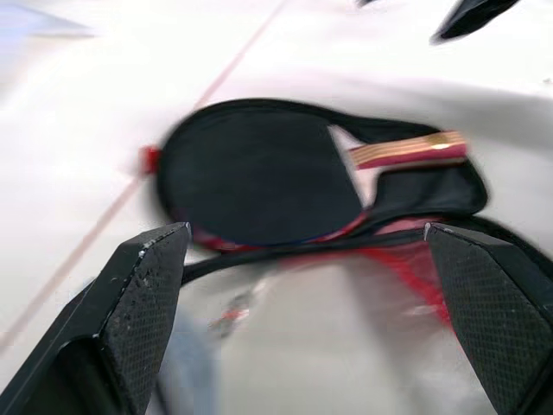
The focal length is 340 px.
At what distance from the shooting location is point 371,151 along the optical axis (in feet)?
0.949

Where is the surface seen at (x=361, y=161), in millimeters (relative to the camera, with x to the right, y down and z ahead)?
(72, -40, 284)

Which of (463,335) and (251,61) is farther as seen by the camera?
(251,61)

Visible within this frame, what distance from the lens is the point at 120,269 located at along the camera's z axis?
0.222ft

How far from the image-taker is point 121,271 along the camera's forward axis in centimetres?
6.7

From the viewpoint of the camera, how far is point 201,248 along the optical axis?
23.6 cm

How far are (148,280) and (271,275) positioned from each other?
160 mm

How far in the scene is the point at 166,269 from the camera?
0.082 meters

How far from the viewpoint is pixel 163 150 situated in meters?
0.282

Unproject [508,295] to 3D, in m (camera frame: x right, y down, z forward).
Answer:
(0.045, 0.016, 0.065)

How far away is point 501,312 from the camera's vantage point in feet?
0.218

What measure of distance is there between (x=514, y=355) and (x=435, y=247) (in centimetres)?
3.6

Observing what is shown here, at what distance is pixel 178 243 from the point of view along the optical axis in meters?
0.090

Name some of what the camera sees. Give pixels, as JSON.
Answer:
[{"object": "paddle", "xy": [258, 186]}]

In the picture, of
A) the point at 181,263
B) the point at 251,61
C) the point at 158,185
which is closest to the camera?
the point at 181,263

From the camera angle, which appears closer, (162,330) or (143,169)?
(162,330)

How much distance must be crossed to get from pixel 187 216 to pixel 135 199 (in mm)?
48
